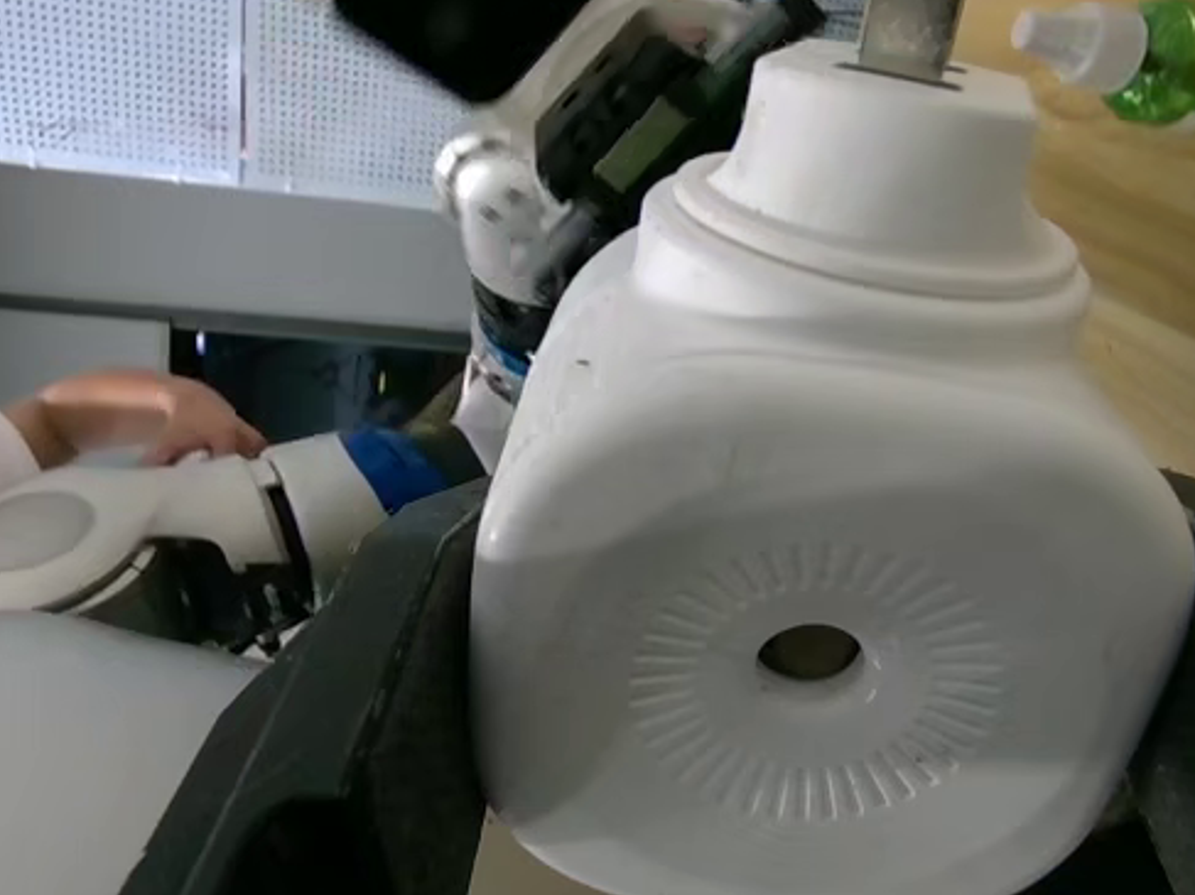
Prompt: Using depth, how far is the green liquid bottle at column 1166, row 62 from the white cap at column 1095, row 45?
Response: 28 millimeters

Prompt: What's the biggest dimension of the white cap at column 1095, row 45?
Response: 46 millimeters end to end.

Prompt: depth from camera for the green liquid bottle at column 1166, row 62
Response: That's 326 millimeters.

